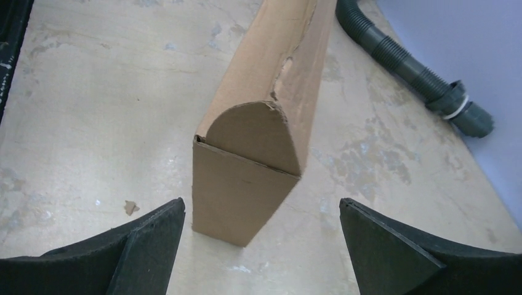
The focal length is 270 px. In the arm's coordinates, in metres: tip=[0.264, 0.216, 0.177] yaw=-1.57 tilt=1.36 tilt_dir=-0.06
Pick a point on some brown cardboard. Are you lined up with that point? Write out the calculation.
Brown cardboard: pixel (252, 133)
Where the gripper would land if lowered straight down: (218, 251)
Error right in the picture ≈ -0.015 m (measured in the arm's xy plane; from this camera angle, the point appears right of the landing spot)
Error up in the picture ≈ 0.017 m
Picture right, in the arm's axes = (cos(yaw), sin(yaw)) = (cos(-1.57), sin(-1.57)) = (0.001, -1.000)
Picture up, in the arm's axes = (-sin(yaw), cos(yaw)) = (1.000, 0.001)
Move = error right * picture right + error up * picture up = -0.015 * (0.001, -1.000) + 0.017 * (1.000, 0.001) = (0.017, 0.015) m
Target = tip + move = (0.264, 0.216) + (0.017, 0.015) = (0.281, 0.231) m
Distance to move = sqrt(0.017^2 + 0.015^2) = 0.023 m
Lined up (within 0.02 m)? 0.023 >= 0.02, so no
